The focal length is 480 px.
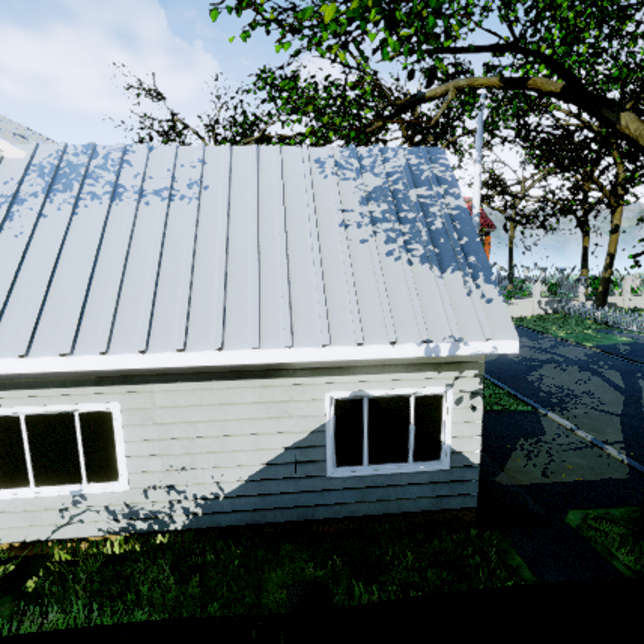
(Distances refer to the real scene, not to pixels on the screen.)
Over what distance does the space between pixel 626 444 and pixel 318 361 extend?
8892mm

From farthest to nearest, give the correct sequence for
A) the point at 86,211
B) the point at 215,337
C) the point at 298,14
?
the point at 86,211 > the point at 298,14 > the point at 215,337

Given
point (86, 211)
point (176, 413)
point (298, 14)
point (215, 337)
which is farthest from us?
point (86, 211)

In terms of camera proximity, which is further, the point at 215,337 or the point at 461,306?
the point at 461,306

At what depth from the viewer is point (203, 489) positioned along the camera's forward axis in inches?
288

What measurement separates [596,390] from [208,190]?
551 inches

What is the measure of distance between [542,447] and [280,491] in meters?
6.93

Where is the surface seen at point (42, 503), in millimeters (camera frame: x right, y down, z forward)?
(-4143, 2698, 7105)

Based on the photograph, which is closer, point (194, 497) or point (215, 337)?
point (215, 337)

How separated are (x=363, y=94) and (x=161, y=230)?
350 inches

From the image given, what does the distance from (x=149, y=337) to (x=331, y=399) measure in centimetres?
277

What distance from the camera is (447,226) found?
834 cm

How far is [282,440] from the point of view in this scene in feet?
24.0

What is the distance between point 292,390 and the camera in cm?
723

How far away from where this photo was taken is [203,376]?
707cm

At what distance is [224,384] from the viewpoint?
7108 millimetres

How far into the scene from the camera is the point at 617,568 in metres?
6.79

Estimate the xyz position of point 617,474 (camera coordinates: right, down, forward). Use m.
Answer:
(6.20, 3.20, 9.83)

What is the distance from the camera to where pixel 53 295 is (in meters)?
6.99

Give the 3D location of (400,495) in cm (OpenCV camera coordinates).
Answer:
(128, 282, 766)

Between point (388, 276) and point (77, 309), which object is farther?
point (388, 276)

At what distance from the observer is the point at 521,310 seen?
32.6 metres

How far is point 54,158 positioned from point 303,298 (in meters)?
5.43
